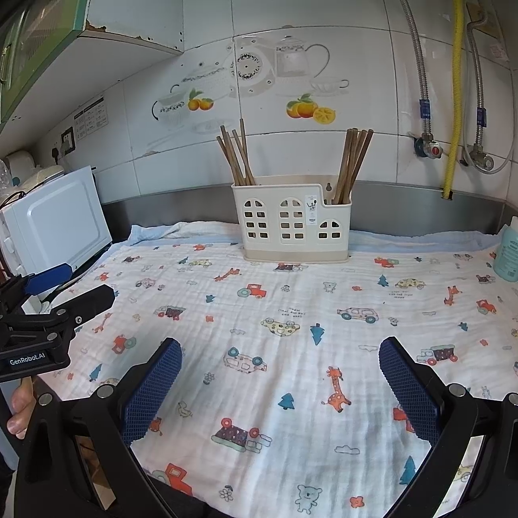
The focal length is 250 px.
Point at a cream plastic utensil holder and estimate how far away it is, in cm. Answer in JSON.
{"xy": [287, 223], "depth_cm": 39.8}
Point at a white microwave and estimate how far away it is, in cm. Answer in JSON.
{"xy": [70, 220], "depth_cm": 44.4}
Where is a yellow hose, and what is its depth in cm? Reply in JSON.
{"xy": [455, 135], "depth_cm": 35.3}
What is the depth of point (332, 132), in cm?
43.8
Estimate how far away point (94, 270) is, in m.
0.480
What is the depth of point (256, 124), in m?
0.454
